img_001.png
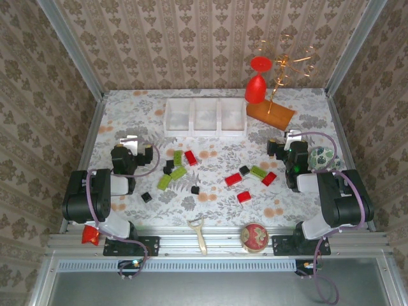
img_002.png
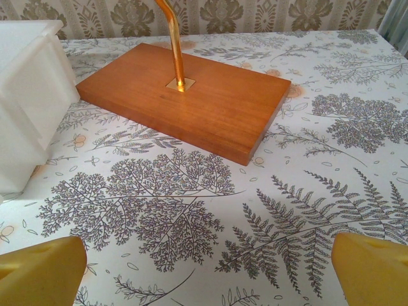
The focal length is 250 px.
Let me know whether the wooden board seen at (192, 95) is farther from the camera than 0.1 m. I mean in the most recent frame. Yes.
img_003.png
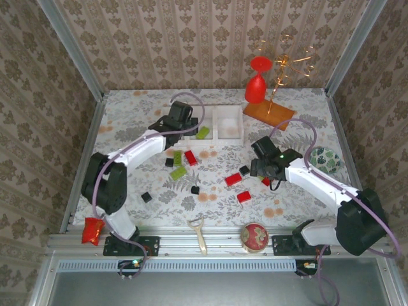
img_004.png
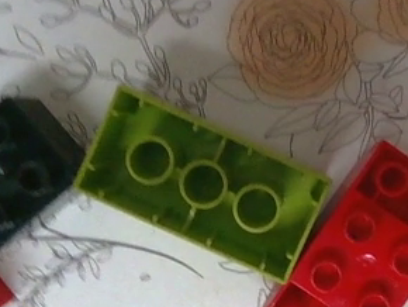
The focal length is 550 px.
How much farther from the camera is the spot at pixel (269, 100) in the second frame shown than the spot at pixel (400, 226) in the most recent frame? 0.106 m.
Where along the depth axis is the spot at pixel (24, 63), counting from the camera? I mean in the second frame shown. Around 0.200 m.
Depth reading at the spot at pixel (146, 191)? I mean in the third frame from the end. Around 0.204 m.
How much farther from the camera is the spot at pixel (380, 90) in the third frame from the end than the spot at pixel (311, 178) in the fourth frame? 0.129 m.
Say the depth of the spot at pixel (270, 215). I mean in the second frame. Around 0.188 m.
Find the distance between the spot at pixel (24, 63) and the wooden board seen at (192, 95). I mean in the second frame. Around 0.147 m.
